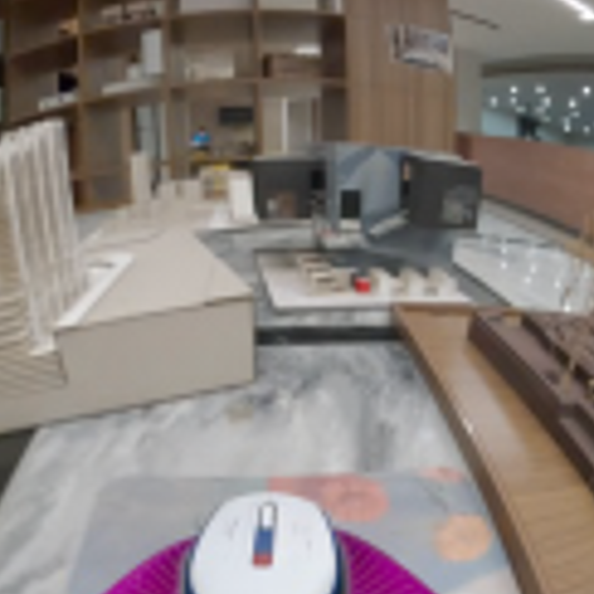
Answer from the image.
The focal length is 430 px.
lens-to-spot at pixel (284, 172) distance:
61.0 centimeters
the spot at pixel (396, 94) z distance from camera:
244.9 centimeters
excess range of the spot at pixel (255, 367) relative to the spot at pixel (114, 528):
18.6 centimeters
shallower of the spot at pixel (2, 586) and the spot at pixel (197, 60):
the spot at pixel (2, 586)
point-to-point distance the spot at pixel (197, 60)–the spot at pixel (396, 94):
169.3 centimeters
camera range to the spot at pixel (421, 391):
38.3 centimeters
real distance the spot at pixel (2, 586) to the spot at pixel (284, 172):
59.0 centimeters
